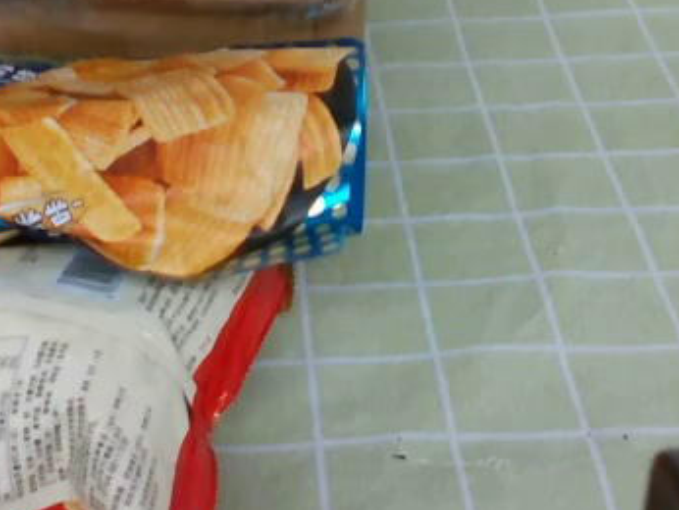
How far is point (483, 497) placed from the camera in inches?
16.83

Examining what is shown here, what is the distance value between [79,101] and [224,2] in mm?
107

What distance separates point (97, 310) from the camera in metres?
0.376

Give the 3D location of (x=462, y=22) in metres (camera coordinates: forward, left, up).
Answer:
(0.649, -0.066, 0.126)

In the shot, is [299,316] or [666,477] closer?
[666,477]

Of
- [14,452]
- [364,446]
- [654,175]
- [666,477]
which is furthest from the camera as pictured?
[654,175]

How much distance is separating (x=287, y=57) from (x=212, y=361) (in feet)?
0.360

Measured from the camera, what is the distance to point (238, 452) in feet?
1.424

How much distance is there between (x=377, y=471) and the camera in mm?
433

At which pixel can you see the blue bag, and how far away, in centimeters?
[46,165], 37.8 centimeters

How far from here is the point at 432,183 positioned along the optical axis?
551 millimetres

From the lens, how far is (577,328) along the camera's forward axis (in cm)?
48.9

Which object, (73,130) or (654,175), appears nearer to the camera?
(73,130)

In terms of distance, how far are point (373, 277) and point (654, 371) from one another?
0.383ft

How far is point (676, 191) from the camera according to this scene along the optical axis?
555 mm

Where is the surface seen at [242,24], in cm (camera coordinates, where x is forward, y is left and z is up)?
(49.1, 4.0, 9.6)

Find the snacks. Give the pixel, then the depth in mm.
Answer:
(203, 157), 383 mm

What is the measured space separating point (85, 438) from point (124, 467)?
1.5cm

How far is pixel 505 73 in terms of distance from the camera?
2.024ft
